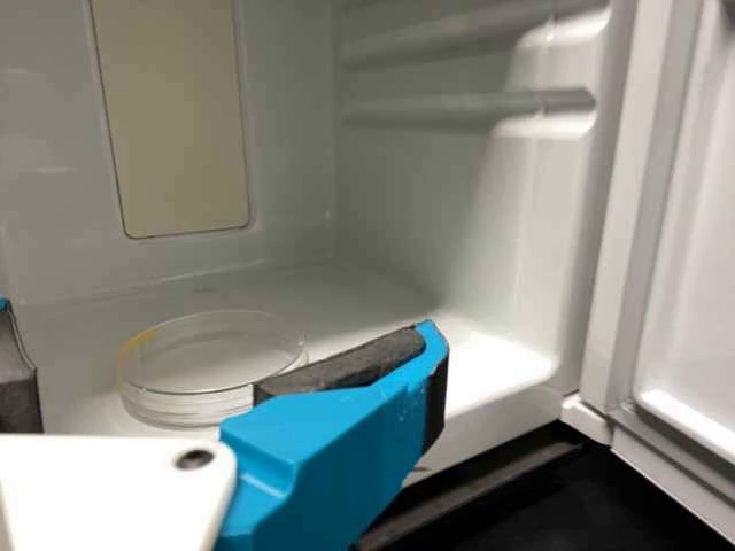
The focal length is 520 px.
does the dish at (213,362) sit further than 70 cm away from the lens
No.

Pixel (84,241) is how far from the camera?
Estimated at 40.4 cm.

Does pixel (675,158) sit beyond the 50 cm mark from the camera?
No.

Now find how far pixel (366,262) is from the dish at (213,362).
Around 20.0 cm, point to point.

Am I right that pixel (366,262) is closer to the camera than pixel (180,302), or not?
No.

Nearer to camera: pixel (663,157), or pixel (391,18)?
Should be pixel (663,157).

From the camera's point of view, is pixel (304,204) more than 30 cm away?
Yes.

